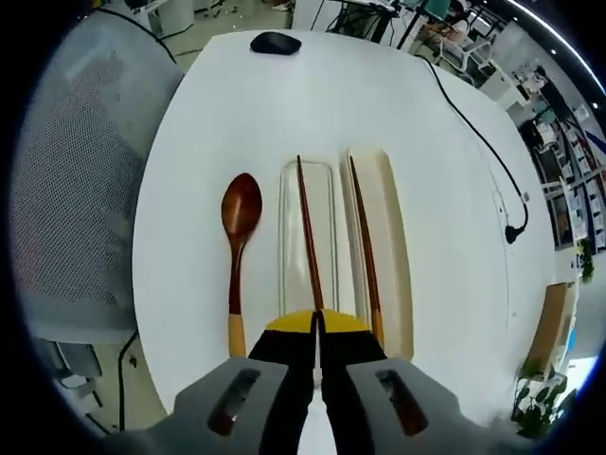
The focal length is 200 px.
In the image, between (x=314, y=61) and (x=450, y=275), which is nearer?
(x=450, y=275)

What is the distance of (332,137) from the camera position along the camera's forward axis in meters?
0.236

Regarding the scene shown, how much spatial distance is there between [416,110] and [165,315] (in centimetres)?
47.5

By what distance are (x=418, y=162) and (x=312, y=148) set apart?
0.504 feet

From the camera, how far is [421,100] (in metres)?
0.303

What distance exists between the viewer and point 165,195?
0.184 metres

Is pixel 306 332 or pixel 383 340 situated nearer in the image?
pixel 306 332

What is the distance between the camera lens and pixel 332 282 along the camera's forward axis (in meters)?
0.188

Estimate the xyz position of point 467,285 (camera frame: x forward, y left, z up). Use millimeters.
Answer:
(213, -221, -91)

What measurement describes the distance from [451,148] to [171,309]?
1.534 feet

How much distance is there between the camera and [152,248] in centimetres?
16.7

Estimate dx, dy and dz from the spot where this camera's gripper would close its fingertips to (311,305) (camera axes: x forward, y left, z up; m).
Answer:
(0.052, 0.013, -0.024)

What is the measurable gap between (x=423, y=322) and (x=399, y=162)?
20.7 cm

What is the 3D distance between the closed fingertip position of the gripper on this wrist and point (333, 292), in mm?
60

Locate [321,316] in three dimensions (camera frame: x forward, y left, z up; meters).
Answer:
(0.098, -0.005, -0.050)

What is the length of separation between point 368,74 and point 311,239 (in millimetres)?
333

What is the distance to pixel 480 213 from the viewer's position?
252mm

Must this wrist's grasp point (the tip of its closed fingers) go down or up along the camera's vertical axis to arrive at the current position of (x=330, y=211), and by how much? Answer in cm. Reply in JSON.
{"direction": "up", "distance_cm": 6.6}

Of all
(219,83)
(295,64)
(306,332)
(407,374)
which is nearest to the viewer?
(407,374)

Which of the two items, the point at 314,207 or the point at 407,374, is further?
the point at 314,207

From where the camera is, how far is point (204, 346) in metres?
0.152

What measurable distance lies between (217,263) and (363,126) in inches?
9.76

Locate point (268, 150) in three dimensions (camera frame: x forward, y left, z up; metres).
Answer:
(0.217, 0.051, 0.083)

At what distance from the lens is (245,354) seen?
155mm

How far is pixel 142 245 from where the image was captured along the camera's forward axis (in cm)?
16.5

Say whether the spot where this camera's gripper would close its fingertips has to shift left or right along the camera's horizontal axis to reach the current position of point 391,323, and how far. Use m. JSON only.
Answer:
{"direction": "right", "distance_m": 0.068}

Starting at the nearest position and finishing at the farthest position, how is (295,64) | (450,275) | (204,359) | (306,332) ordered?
(306,332) → (204,359) → (450,275) → (295,64)
